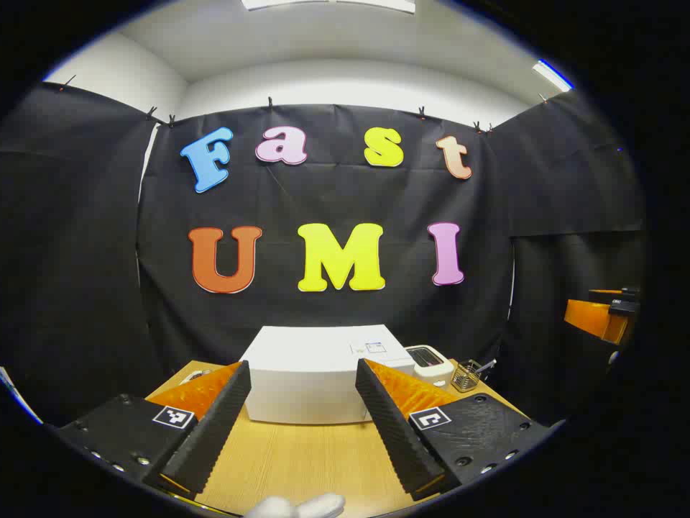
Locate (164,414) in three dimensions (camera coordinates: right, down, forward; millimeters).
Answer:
(-70, 74, 50)

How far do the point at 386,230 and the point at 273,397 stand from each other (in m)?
0.79

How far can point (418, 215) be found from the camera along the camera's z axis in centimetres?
95.2

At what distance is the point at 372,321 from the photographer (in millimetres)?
895

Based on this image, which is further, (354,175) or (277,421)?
(354,175)

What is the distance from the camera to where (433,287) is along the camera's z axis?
0.93 m

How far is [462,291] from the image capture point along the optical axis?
93.7cm

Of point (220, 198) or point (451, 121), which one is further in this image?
point (451, 121)

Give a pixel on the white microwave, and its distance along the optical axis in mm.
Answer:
(305, 373), 408 mm

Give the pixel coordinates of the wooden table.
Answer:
(298,460)

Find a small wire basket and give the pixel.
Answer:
[466, 375]

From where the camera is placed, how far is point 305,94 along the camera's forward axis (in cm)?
87.6

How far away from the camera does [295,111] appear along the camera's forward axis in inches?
34.16

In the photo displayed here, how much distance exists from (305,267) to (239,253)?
265 mm

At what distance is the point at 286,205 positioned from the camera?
2.840 feet

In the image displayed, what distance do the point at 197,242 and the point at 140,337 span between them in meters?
0.54

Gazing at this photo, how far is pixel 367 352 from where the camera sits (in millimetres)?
495

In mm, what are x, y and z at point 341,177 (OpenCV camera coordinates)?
(-7, -387, 907)

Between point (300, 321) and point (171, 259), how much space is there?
1.956 ft

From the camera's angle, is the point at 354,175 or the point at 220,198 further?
the point at 354,175
